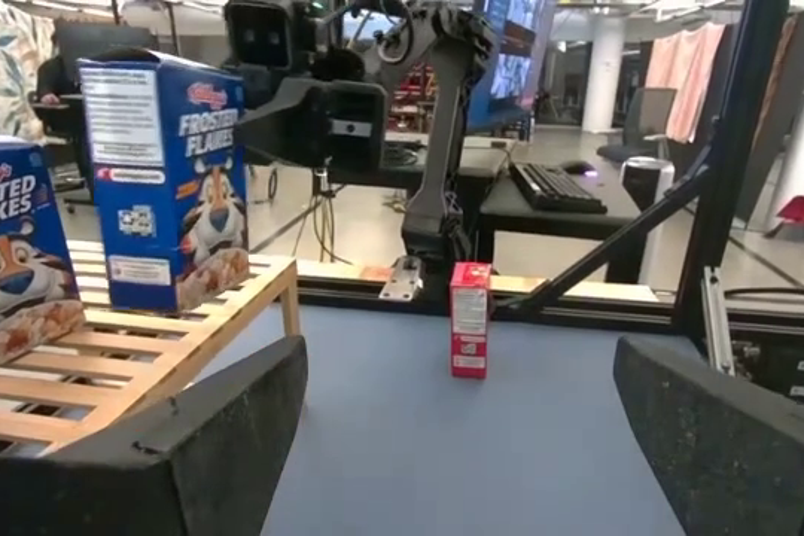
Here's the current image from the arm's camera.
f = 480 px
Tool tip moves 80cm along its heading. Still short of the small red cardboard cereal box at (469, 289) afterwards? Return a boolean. false
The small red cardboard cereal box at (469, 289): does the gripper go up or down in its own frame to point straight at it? For pointing at the small red cardboard cereal box at (469, 289), the required vertical shift in the gripper frame is down.
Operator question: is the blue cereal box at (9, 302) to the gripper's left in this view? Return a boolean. true
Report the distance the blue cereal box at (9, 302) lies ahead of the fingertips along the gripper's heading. 0.157m from the fingertips.
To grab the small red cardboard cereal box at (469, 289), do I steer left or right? Right for the small red cardboard cereal box at (469, 289).
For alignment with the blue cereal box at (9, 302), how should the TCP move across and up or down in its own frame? The in-plane displacement from the gripper axis to the blue cereal box at (9, 302) amounts to 0.249m to the left and 0.056m down.
